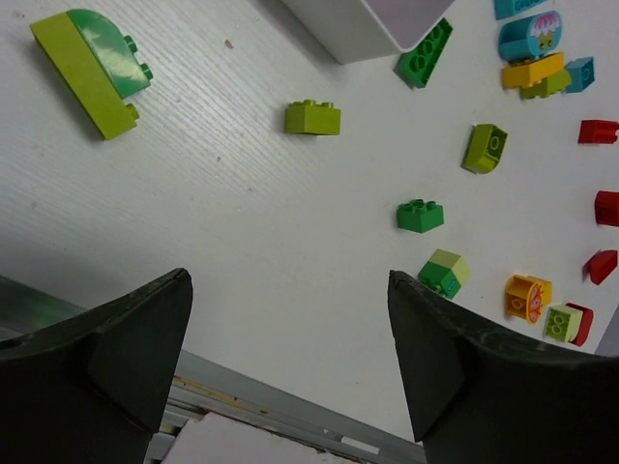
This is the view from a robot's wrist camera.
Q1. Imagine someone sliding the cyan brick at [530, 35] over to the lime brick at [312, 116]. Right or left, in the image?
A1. left

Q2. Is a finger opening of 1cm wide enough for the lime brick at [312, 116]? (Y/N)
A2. N

